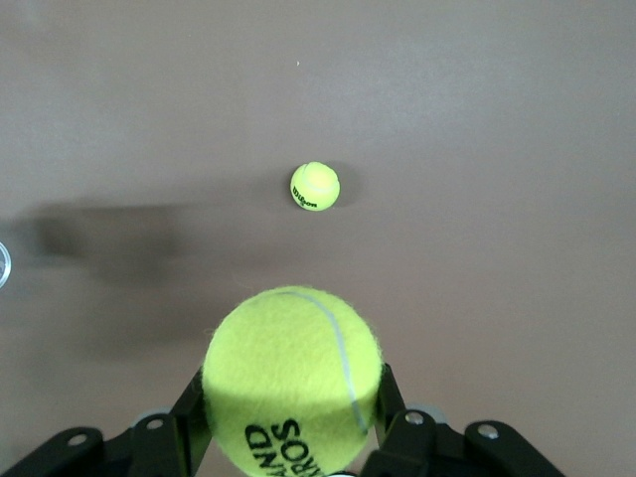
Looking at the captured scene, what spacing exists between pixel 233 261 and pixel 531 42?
1.726 feet

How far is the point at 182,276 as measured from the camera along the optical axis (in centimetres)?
61.4

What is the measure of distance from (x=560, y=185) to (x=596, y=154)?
63 millimetres

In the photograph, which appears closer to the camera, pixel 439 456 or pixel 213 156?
pixel 439 456

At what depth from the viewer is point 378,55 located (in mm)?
523

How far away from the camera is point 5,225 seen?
598 millimetres

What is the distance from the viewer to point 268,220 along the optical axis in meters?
0.587

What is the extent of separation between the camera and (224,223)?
23.23 inches

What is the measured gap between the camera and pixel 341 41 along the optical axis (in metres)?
0.520

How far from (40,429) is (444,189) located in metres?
0.823

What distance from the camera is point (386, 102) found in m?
0.539

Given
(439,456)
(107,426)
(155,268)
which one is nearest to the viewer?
(439,456)

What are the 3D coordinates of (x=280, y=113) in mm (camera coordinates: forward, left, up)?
(546, 56, 180)

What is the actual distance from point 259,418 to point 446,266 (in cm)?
53.4

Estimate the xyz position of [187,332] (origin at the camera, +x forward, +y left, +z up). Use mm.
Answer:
(640, 222, -154)

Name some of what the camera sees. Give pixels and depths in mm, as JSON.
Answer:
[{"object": "fuzzy yellow-green felt tennis ball", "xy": [293, 381], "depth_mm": 110}]

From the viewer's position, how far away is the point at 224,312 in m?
0.629

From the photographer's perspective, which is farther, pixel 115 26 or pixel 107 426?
pixel 107 426
